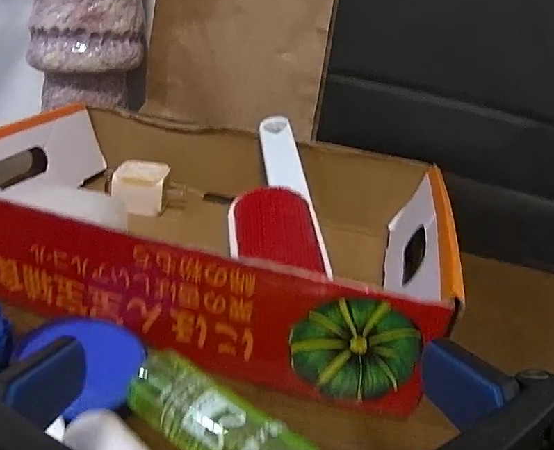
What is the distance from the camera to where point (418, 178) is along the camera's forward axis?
41.8cm

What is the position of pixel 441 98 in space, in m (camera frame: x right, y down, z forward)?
(0.140, -0.106, 0.413)

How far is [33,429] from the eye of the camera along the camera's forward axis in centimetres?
6.8

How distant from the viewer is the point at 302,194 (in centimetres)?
34.4

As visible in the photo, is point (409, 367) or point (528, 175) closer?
point (409, 367)

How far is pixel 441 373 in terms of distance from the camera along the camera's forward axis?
12.4cm

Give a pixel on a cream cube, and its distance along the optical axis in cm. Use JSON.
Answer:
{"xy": [140, 184], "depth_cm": 40.7}

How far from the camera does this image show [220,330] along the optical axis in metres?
0.241

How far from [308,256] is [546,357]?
0.176 metres

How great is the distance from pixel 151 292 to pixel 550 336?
27.1cm

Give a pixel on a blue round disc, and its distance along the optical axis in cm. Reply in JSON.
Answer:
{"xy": [99, 357], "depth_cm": 22.8}

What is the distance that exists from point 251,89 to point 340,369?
0.329m

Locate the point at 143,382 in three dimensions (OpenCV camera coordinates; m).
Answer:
(-0.056, 0.067, 0.205)

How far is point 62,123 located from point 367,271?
29.2 centimetres

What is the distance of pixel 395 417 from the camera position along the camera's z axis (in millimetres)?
239

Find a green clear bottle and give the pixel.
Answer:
(227,420)

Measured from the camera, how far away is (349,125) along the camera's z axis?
0.441 m

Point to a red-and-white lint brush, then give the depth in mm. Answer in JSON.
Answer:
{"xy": [283, 205], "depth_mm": 326}

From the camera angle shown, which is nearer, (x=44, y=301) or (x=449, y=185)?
(x=44, y=301)

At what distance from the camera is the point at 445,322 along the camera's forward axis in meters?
0.212

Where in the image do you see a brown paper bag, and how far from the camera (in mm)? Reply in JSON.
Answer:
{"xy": [248, 24], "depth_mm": 479}

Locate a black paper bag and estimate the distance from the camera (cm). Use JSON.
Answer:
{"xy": [477, 52], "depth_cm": 39.1}

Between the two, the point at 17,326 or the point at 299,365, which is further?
the point at 17,326
